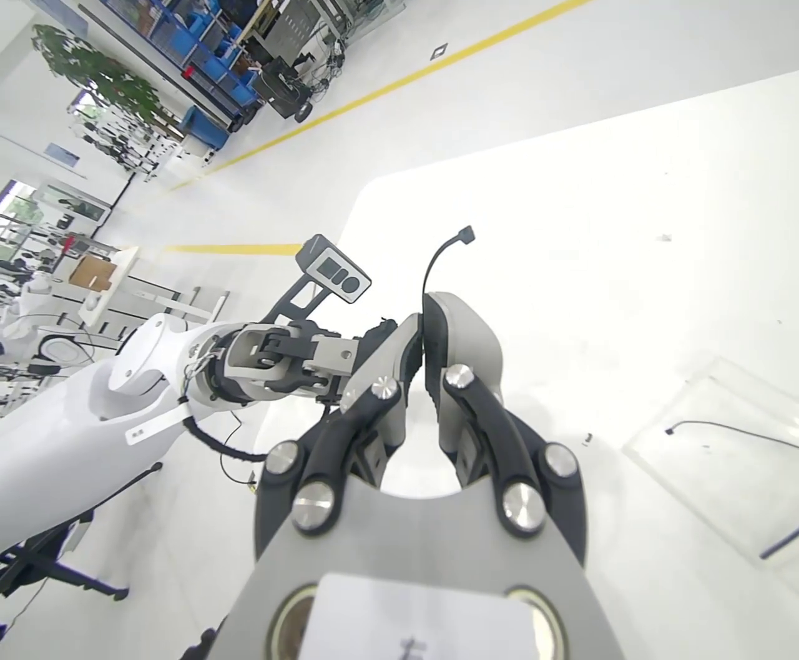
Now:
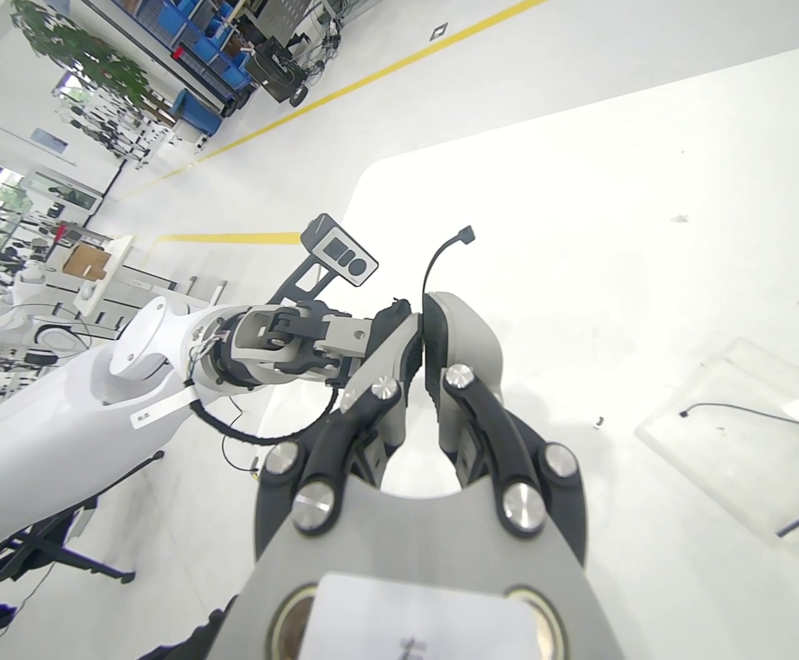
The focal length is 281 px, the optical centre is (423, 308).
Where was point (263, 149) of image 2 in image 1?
[268, 163]
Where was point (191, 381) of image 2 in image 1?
[185, 398]
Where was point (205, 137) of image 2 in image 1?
[212, 152]
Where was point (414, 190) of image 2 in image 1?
[411, 207]
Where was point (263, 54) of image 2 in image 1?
[269, 73]
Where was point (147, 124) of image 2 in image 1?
[156, 139]
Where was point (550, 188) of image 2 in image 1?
[540, 206]
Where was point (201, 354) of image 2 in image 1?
[196, 371]
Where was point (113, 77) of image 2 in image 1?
[125, 95]
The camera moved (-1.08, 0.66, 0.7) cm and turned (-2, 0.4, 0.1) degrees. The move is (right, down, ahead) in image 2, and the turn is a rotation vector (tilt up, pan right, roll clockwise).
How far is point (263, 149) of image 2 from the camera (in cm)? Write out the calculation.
Match in image 1: (268, 163)
Lens distortion: small
With the camera's turn undone = (268, 163) rotated by (2, -0.4, -0.1) degrees = (262, 150)
Disparity in x = 262 − 263 = -1 px, too small to triangulate
Depth ≈ 313.8 cm
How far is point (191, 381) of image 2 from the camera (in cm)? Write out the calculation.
Match in image 1: (185, 398)
Lens distortion: small
With the camera's turn undone = (185, 398) rotated by (2, -0.4, -0.1) degrees = (184, 388)
Disparity in x = 184 − 191 = -7 px, too small to triangulate
Depth ≈ 20.0 cm
